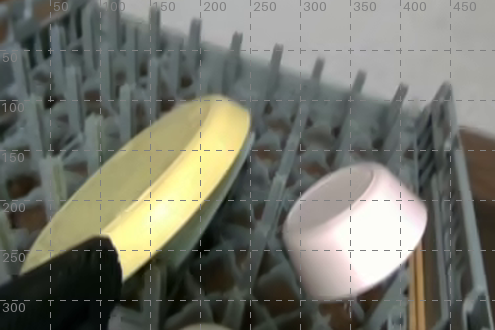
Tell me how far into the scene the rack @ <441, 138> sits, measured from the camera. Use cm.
47.1

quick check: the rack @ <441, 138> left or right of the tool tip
right

